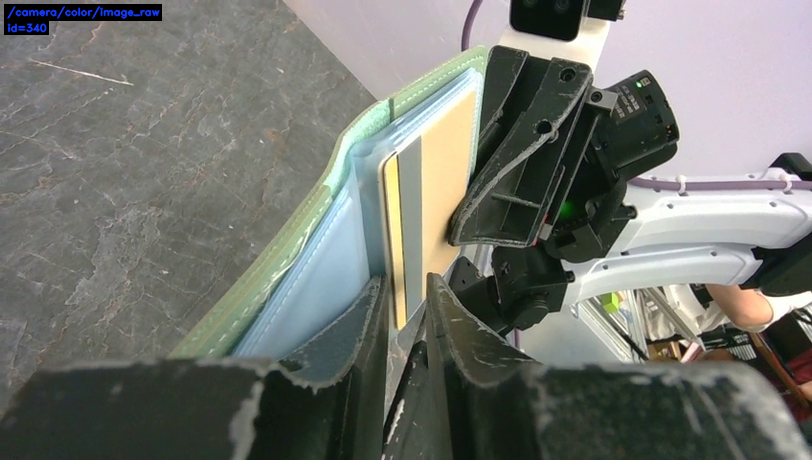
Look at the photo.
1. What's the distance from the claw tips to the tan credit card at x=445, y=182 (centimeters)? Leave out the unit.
3.9
